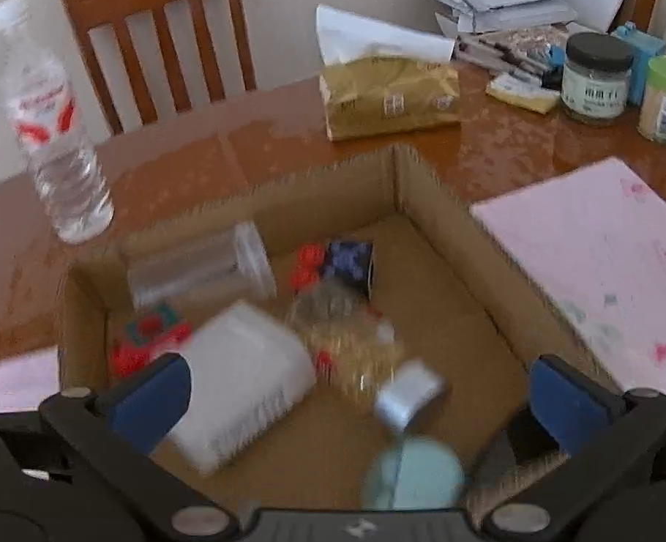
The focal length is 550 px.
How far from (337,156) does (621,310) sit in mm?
288

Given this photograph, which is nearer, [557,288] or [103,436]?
[103,436]

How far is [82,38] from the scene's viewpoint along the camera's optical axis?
38.09 inches

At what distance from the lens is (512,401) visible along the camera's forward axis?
0.939ft

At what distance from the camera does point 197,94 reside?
1165mm

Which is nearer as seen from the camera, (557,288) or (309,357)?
(309,357)

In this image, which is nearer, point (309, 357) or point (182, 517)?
point (182, 517)

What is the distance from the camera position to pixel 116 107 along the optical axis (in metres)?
1.109

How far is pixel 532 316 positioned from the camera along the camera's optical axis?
0.272 metres

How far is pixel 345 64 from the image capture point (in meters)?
0.497

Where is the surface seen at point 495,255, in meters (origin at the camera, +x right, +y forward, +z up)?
(0.089, 0.291, 0.008)

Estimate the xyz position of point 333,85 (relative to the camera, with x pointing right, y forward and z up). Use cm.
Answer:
(-0.1, 48.9, 17.2)

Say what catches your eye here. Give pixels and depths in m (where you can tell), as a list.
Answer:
- white bottle (250,384): 0.268 m
- metal tin (410,395): 0.254 m
- clear jar (199,270)
- box (424,179): 0.350 m

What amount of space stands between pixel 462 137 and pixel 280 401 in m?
0.330

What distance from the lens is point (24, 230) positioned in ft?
1.579

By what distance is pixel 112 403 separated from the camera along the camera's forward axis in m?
0.102

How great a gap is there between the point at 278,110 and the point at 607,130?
0.348m

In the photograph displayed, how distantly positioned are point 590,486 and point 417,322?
271 mm
